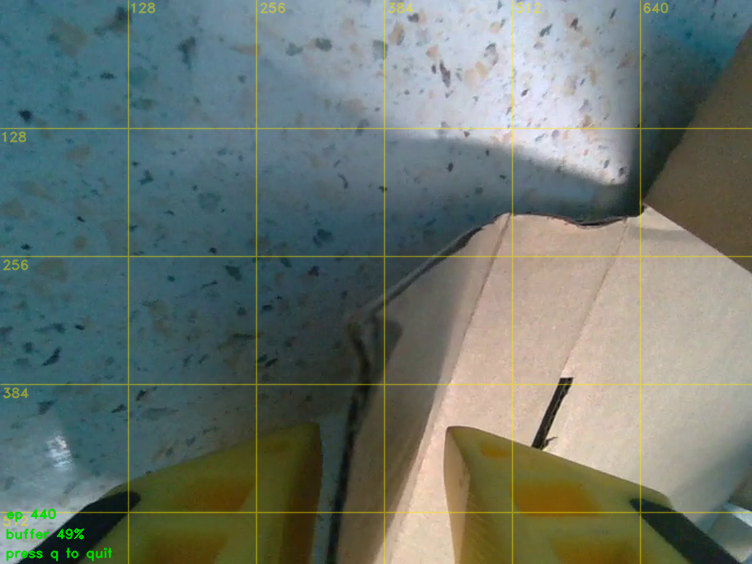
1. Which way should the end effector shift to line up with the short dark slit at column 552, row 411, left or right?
right
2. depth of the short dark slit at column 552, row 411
~15.1 cm
